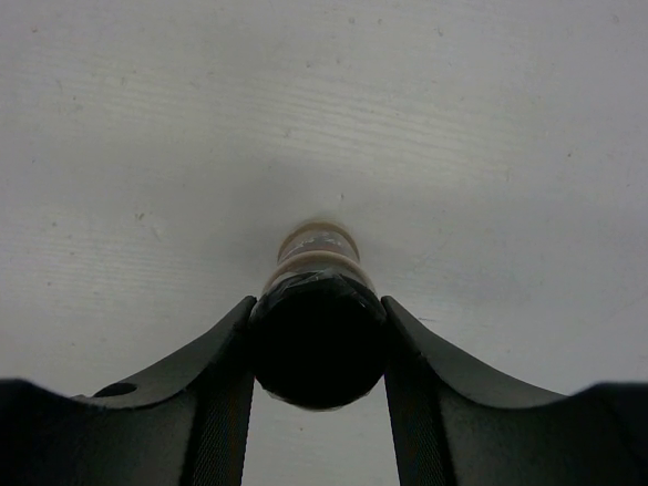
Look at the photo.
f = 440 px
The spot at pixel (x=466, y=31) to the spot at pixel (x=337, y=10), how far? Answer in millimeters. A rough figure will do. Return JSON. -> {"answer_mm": 64}
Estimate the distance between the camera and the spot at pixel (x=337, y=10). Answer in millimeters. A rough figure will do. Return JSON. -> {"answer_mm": 207}
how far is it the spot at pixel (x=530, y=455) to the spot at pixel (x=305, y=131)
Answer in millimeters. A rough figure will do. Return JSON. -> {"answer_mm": 190}
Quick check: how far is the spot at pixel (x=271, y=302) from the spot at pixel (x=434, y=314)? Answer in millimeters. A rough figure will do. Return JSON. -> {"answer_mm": 144}
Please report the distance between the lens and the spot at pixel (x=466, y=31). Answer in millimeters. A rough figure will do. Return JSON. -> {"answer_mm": 212}
